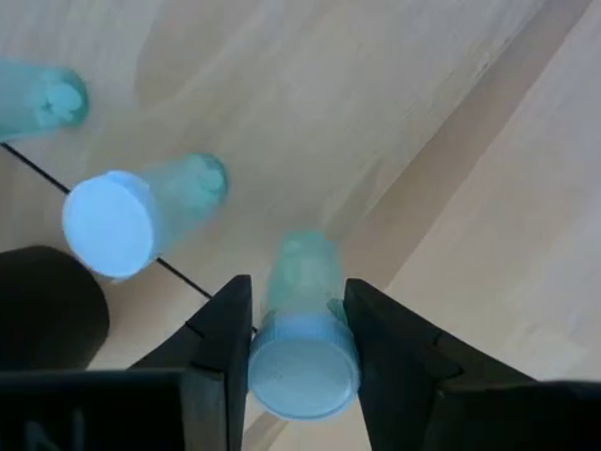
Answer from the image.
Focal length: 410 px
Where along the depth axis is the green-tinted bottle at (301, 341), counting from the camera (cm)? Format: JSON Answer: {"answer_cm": 8.3}
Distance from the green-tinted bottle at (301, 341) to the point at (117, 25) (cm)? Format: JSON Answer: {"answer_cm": 12.9}
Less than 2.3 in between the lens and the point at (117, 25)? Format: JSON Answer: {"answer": false}
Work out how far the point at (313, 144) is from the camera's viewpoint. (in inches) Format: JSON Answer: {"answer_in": 5.6}
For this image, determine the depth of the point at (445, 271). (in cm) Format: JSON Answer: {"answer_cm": 19.8}
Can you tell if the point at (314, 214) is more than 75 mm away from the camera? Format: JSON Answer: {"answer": true}
